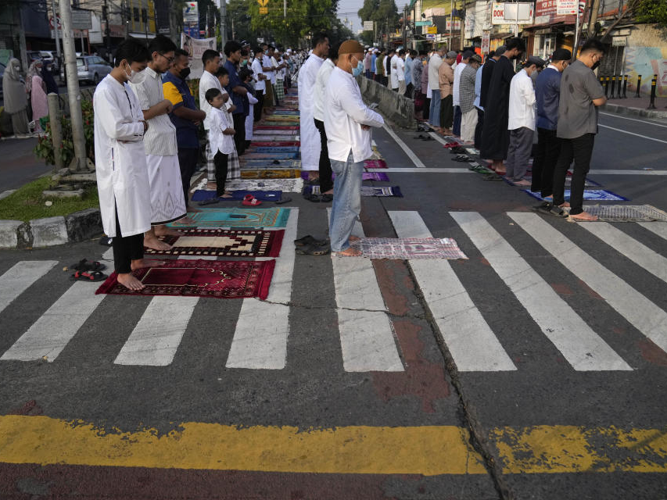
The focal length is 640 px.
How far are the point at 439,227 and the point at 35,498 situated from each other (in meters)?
5.20

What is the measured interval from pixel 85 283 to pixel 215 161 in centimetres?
332

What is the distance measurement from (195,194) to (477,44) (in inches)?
2079

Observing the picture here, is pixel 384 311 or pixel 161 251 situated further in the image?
pixel 161 251

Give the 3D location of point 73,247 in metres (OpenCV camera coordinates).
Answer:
(-2.58, -0.03, 6.45)

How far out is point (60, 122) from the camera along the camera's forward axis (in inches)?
343

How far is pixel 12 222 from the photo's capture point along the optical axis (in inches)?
258

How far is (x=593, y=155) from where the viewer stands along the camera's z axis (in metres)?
12.2

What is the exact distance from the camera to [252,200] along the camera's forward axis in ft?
26.6

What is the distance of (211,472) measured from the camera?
9.84 ft

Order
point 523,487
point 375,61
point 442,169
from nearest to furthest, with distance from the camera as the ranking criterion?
point 523,487, point 442,169, point 375,61

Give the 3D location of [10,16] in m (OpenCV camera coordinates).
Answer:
(-19.72, -14.26, 39.67)

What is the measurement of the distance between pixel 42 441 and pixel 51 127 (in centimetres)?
641

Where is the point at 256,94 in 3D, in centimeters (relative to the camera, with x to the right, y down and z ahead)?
(-196, -400, 1655)

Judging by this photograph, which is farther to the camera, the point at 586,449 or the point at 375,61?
the point at 375,61

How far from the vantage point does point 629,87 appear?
1136 inches

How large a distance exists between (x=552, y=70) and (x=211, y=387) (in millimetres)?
6147

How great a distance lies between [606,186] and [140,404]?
26.1ft

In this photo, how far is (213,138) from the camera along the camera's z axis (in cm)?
833

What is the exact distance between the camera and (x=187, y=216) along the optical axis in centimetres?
744

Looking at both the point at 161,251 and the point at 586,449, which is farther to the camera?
the point at 161,251

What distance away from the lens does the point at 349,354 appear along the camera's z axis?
13.6ft

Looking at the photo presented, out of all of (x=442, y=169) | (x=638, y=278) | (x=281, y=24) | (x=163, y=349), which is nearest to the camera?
(x=163, y=349)
